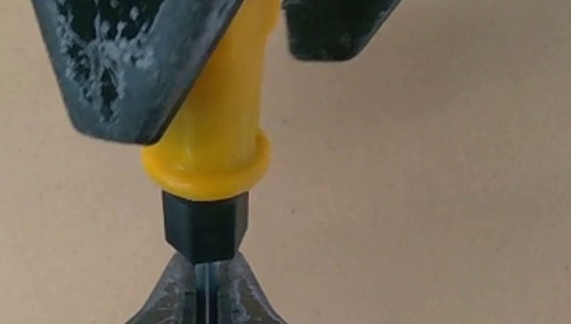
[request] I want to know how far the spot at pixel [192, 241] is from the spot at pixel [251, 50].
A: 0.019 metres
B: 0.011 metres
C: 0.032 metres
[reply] C
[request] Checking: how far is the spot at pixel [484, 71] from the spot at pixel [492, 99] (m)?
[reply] 0.014 metres.
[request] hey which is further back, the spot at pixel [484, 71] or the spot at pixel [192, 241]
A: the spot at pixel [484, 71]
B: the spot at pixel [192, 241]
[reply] A
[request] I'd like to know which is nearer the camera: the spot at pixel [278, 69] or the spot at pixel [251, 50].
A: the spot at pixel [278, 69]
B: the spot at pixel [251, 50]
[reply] B
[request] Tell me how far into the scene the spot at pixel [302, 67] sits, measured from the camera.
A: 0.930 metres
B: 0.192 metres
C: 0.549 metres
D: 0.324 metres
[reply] D
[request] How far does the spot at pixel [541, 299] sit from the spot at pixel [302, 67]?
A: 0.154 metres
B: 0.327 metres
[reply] A
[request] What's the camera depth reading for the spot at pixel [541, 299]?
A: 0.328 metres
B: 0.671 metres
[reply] A
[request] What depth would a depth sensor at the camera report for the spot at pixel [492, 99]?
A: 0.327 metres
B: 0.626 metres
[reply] A
